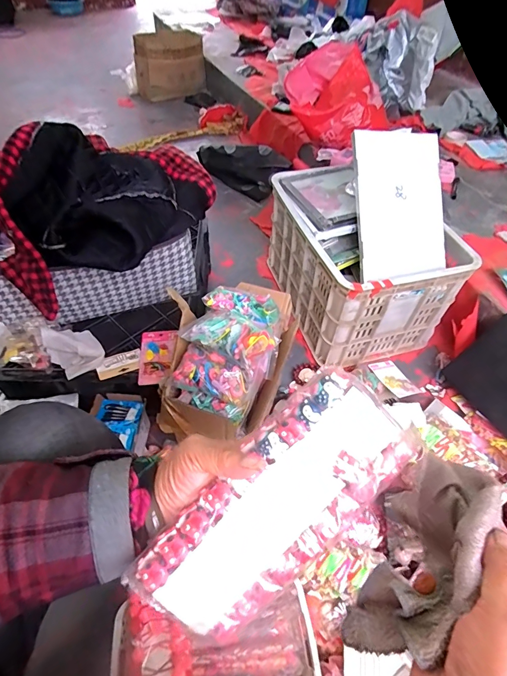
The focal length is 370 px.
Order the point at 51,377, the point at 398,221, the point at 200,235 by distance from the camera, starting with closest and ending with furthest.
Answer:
the point at 51,377 → the point at 398,221 → the point at 200,235

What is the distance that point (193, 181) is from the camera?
0.802m

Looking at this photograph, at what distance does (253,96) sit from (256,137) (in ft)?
0.668

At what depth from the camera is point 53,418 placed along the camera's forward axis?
370 mm

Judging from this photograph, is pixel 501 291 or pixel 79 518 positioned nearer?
pixel 79 518

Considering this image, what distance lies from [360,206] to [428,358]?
18.78 inches

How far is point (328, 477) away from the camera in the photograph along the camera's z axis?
0.278m

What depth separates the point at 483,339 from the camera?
0.905 m

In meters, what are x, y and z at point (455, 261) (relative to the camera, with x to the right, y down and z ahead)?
(0.482, -0.182, 0.884)

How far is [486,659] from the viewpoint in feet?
0.621

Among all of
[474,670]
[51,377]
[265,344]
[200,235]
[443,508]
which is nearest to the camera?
[474,670]

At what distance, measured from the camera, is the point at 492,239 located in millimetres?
1096

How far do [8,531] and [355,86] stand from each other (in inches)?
60.55

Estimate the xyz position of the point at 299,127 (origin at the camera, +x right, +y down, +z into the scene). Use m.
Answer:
(0.188, -0.870, 1.532)

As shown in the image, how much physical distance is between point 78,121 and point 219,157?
0.955 metres

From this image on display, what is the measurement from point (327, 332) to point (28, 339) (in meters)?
0.665

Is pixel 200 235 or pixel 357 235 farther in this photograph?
pixel 200 235

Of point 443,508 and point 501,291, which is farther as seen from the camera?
point 501,291

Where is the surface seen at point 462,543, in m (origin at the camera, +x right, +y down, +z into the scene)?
(0.131, 0.129, 0.233)

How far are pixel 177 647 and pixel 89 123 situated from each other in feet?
7.304

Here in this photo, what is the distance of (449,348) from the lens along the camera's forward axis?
101.1cm

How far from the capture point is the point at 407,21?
142.9 centimetres

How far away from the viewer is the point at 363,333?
3.029 ft
